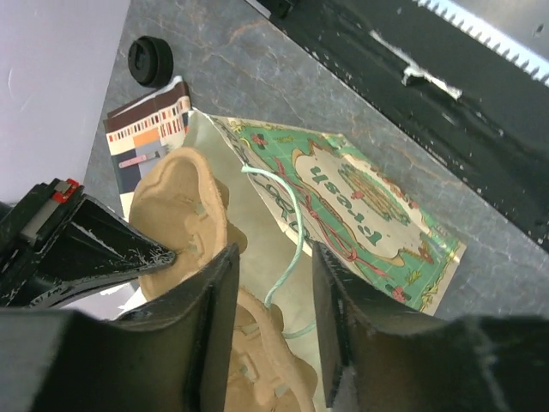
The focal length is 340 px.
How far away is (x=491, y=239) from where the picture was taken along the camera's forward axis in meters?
0.368

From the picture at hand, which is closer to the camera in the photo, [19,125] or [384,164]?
[384,164]

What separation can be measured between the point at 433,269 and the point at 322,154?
150 millimetres

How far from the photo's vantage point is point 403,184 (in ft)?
1.355

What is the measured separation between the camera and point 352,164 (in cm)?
37.6

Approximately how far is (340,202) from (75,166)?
2.855ft

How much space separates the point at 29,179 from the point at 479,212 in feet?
3.199

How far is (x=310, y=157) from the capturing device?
1.008ft

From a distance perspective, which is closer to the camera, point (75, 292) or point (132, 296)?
point (75, 292)

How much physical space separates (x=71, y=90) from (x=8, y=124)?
14.5 cm

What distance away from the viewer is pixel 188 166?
0.787 feet

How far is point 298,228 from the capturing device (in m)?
0.207

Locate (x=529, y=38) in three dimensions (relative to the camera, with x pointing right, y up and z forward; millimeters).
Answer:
(238, 161, 317)

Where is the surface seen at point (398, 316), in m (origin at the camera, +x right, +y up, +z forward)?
(0.026, -0.024, 0.072)

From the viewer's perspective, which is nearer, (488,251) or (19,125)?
(488,251)

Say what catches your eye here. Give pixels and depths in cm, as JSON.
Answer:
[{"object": "carrier", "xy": [184, 223], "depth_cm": 27.7}]

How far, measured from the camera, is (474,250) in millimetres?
379

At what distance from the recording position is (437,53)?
363 mm
